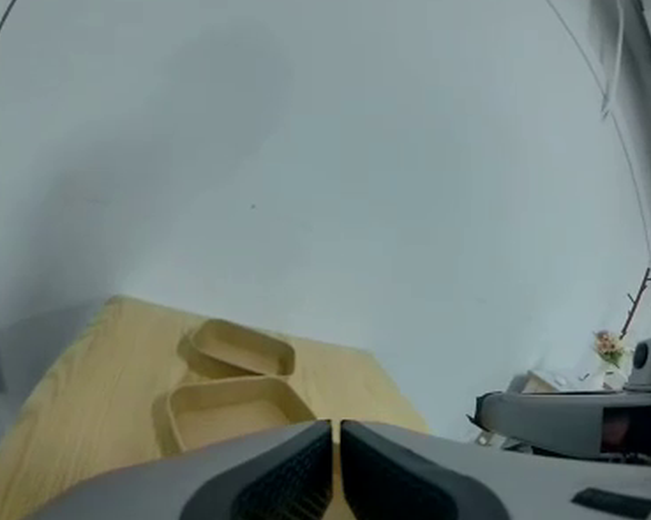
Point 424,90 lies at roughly 54.4 centimeters from the camera.
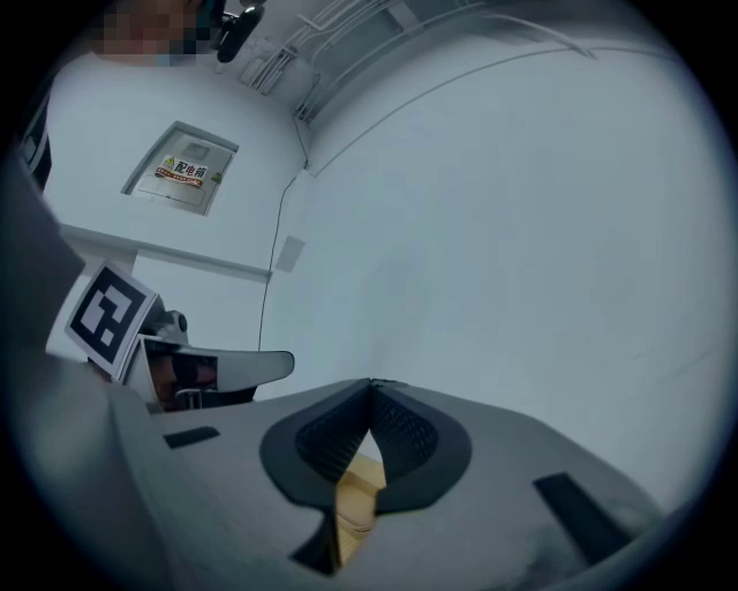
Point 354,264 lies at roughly 59.8 centimeters from the camera.
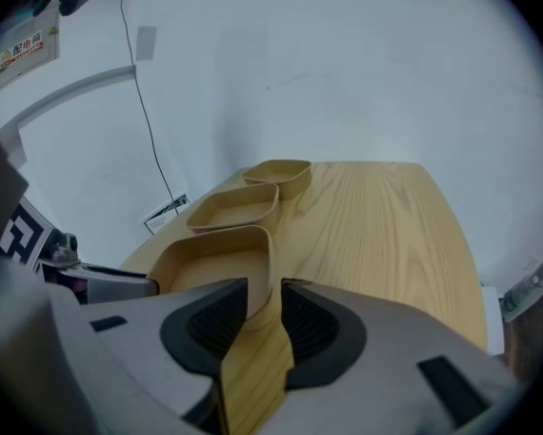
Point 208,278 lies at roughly 16.1 centimeters from the camera.
